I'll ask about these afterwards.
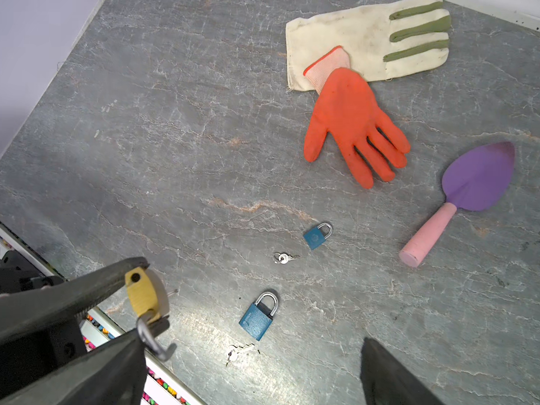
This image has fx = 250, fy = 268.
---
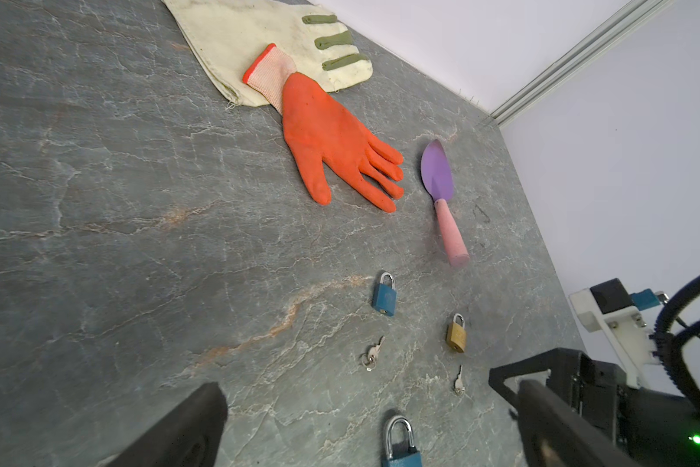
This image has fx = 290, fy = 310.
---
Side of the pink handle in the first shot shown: right.
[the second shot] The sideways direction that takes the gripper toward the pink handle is right.
